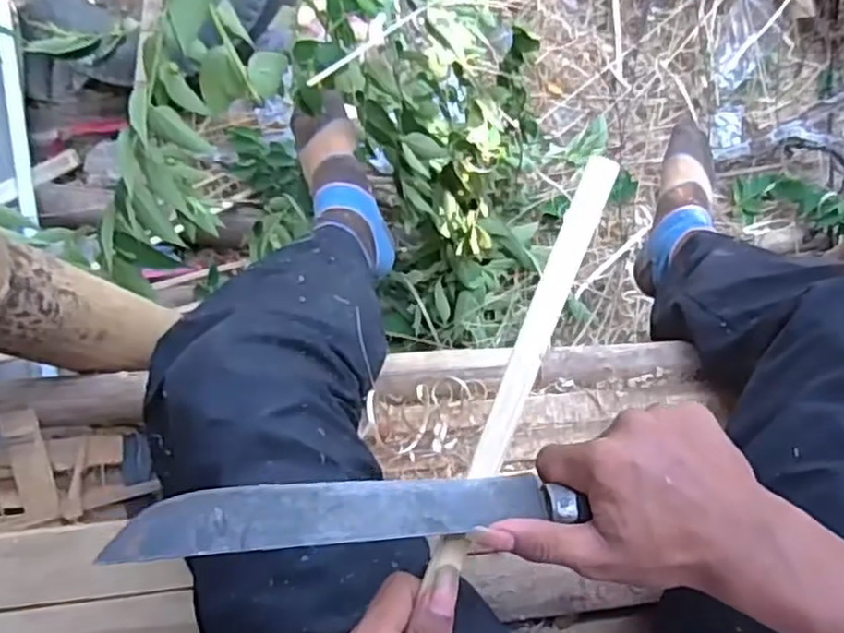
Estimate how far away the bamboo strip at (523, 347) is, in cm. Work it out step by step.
Edge pixels: (605, 157), (437, 582)
Physical size: about 22.7 cm
Size in the image = sqrt((605 - 437)^2 + (582 - 157)^2) = 457 px
Focal length: about 710 px
Distance = focal length * physical size / size in the image = 710 * 22.7 / 457 = 35.3 cm
